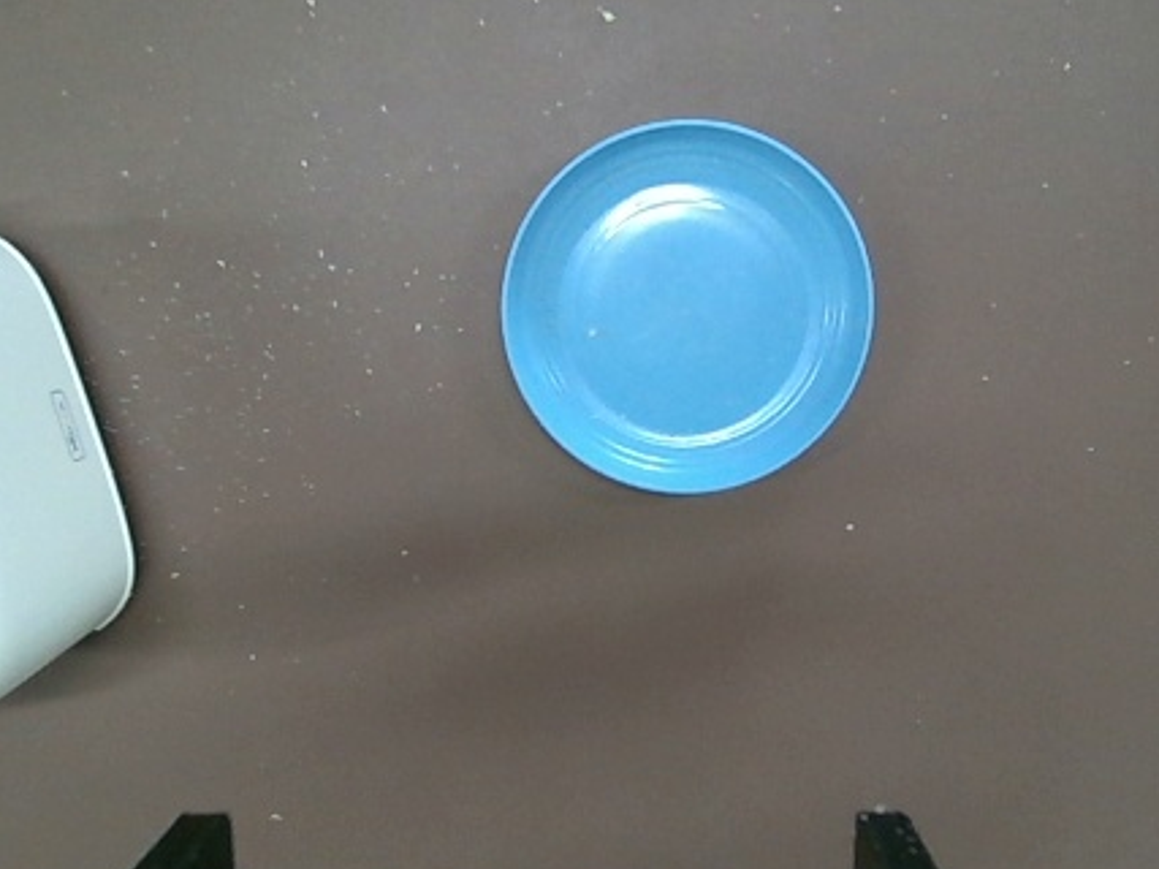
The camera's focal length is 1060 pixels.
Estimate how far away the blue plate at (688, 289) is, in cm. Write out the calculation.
Real size ≈ 19.8 cm
Edges: (555, 439), (820, 174)
Size in pixels = sqrt((820 - 555)^2 + (439 - 174)^2) = 375 px
Distance from the camera = focal length * real size / size in pixels = 1060 * 19.8 / 375 = 56.0 cm
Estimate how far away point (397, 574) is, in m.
0.60
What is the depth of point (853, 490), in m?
0.60
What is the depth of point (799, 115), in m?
0.57
